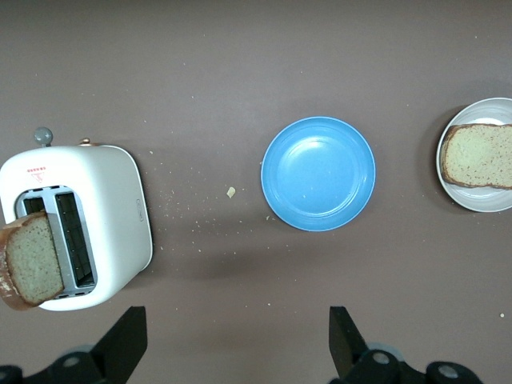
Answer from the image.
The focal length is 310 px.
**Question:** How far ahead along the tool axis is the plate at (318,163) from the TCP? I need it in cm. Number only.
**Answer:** 39

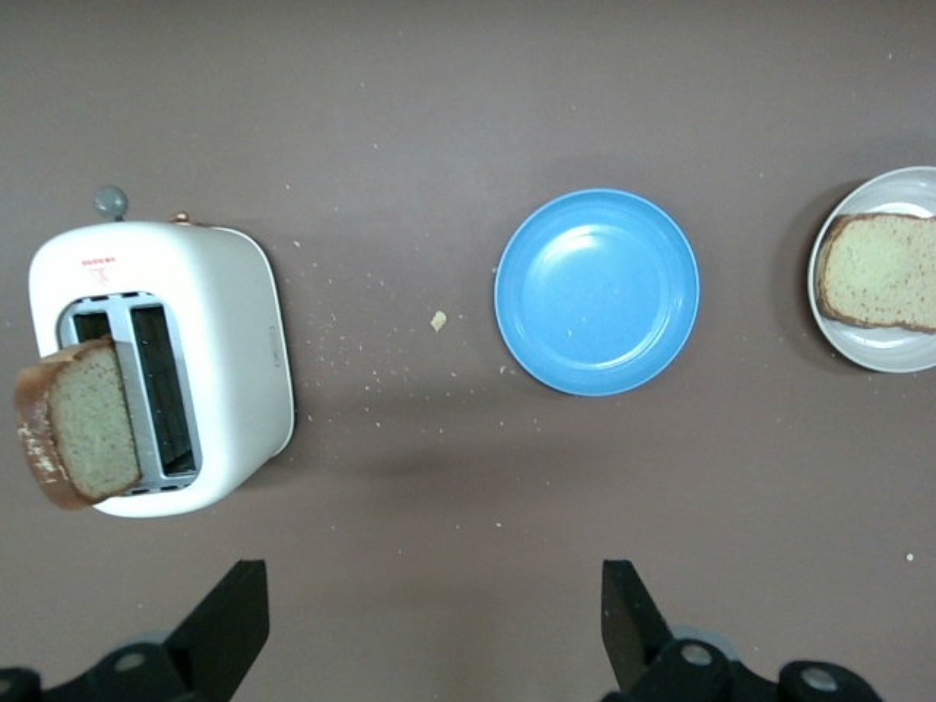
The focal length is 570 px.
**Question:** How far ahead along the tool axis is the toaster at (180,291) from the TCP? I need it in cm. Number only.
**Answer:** 25

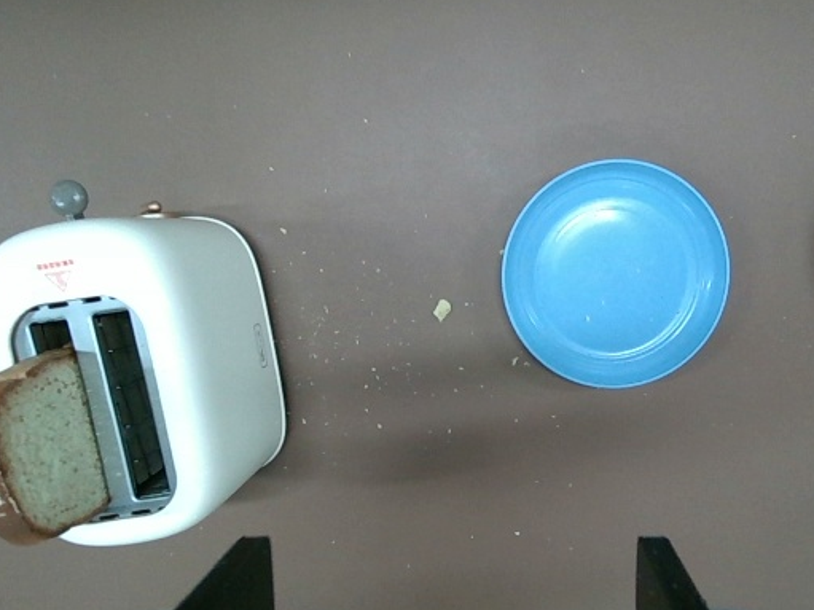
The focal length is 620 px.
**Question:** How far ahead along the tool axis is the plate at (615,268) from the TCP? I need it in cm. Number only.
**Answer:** 39

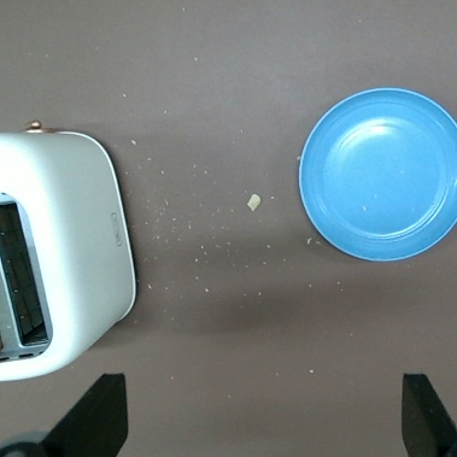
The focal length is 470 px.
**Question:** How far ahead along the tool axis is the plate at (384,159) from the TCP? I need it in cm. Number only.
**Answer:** 39

